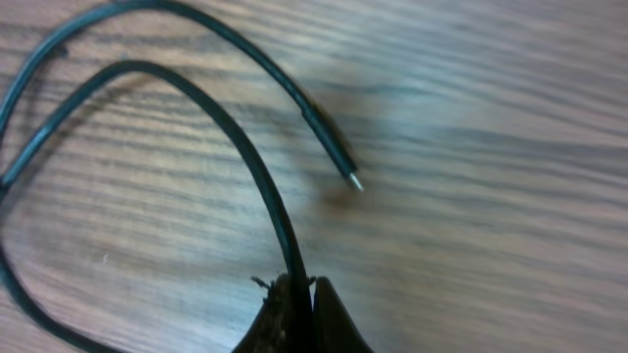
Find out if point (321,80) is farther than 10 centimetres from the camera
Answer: Yes
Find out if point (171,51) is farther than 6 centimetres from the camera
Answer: Yes
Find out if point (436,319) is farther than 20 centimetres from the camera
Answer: No
